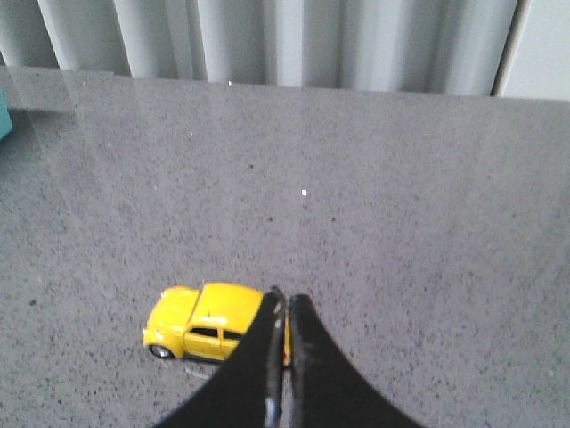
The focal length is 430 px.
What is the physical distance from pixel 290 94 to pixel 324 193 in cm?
23.3

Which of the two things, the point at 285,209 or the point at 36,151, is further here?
the point at 36,151

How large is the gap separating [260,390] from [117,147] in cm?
49.7

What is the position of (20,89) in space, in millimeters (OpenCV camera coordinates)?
(-391, -168, 643)

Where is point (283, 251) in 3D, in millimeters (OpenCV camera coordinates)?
(-4, 41, 381)

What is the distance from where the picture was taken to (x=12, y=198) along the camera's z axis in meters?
0.443

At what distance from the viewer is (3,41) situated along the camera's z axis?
2.229 feet

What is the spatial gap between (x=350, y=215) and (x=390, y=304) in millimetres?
107

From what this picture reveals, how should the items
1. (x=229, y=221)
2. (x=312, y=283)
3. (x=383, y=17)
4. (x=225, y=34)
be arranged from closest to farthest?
(x=312, y=283)
(x=229, y=221)
(x=383, y=17)
(x=225, y=34)

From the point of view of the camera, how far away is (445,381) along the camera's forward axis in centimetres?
28.7

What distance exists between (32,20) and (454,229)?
0.682 m

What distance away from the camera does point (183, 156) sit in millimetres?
500

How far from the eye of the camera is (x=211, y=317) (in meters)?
0.284

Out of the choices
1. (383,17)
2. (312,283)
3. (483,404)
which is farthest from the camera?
(383,17)

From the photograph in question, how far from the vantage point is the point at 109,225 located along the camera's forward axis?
40.9 cm

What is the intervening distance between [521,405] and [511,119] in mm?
387

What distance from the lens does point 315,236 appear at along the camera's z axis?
0.394 metres

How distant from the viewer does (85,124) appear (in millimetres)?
559

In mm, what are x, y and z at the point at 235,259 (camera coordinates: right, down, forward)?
(-45, 47, 374)

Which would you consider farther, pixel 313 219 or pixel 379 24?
pixel 379 24

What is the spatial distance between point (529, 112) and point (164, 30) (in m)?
0.521

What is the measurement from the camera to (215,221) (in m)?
0.412

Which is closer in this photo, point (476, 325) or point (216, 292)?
point (216, 292)
